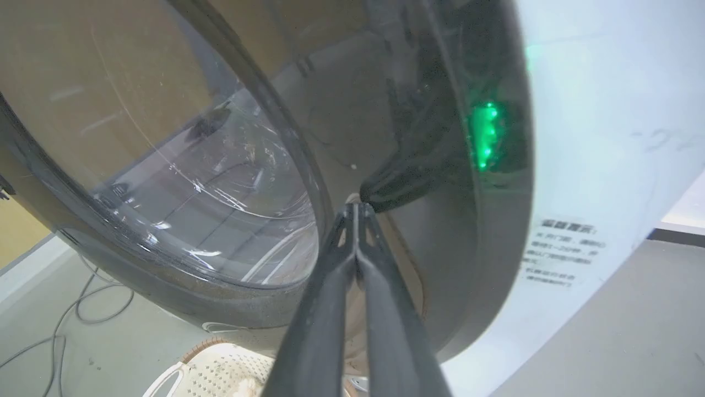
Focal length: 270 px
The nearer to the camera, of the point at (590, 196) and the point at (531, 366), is the point at (590, 196).
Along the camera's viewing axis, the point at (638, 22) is 0.073 m out.
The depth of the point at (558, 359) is 0.495 m.
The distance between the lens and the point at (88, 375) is 0.548 m.
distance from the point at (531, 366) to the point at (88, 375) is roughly 0.913 m
